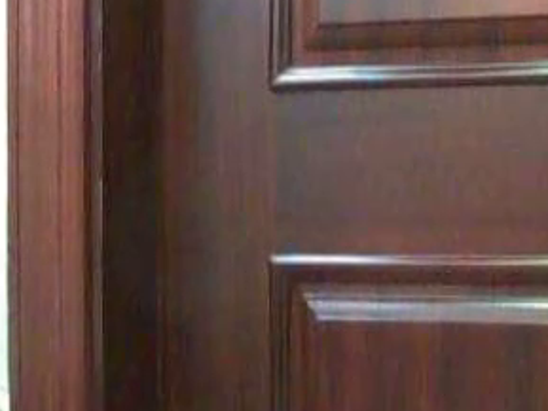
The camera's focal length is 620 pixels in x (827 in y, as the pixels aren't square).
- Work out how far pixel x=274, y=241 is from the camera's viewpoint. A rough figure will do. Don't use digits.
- Six hundred twenty-nine millimetres
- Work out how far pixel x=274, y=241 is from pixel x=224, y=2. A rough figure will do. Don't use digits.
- One hundred eighty-eight millimetres
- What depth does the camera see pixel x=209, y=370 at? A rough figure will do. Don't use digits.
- Six hundred forty-three millimetres
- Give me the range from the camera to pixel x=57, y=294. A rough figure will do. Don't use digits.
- Five hundred sixty millimetres
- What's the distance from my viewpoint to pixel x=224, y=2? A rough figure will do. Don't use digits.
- Six hundred fifty-one millimetres
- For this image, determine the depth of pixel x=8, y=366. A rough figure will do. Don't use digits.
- Five hundred seventy-three millimetres
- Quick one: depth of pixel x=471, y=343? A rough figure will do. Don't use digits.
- Five hundred seventy millimetres
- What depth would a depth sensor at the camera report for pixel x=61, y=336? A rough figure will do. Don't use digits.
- Five hundred fifty-nine millimetres
